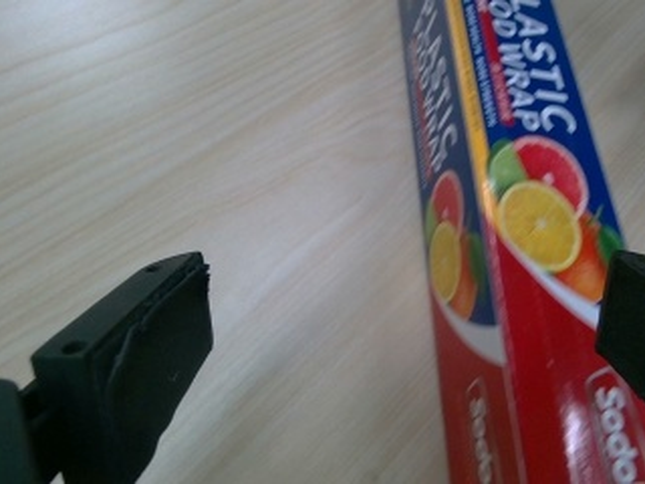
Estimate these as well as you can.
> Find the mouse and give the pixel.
no mouse in this image
> Along the viewing direction, how far away is pixel 269,101, in meters? Number only.
0.208
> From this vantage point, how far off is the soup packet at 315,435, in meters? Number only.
not found
> I'd like to know how much farther pixel 125,117 is than pixel 514,390 from where the camera is. (Unit: meters) Number only.
0.079
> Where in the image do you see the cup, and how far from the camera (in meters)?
cup not found
